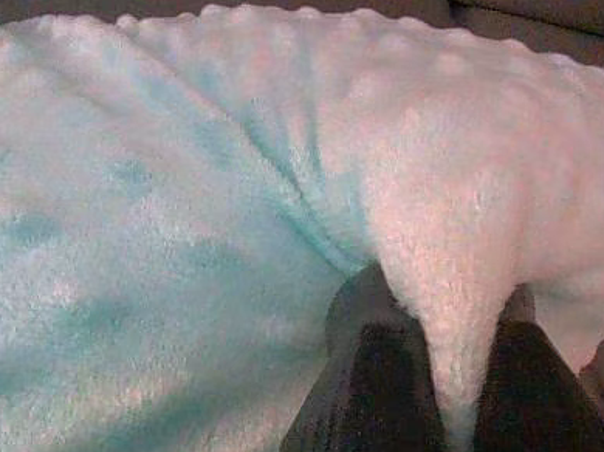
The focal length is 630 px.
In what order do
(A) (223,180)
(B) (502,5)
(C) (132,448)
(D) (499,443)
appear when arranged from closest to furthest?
(D) (499,443)
(C) (132,448)
(A) (223,180)
(B) (502,5)

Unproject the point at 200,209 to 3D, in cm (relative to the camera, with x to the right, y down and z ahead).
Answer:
(-1.6, -0.2, 10.4)

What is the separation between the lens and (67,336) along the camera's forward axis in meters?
0.085

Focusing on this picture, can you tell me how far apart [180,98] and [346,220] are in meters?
0.044

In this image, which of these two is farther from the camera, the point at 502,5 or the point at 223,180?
the point at 502,5

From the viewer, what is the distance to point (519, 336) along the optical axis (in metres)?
0.069

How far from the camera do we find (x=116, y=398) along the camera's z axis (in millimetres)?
84

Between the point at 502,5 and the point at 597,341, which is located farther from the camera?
the point at 502,5

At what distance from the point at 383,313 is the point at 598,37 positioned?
46.1 centimetres

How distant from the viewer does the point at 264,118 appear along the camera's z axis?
0.382 feet

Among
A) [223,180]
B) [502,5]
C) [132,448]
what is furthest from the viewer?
[502,5]

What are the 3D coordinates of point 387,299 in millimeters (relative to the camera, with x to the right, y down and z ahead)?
(11, 9, 78)

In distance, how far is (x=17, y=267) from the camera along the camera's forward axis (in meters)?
0.090

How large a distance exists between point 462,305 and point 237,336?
0.039 metres

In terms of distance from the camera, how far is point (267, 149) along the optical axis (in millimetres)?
113

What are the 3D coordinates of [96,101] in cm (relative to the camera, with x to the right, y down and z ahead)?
(-3.9, -2.3, 12.5)

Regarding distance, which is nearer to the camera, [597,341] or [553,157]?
[553,157]

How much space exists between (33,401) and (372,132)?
61 millimetres

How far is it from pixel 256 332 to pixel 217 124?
40mm

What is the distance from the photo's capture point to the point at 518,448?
0.059 meters

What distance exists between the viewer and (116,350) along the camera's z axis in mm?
86

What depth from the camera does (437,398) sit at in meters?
0.067
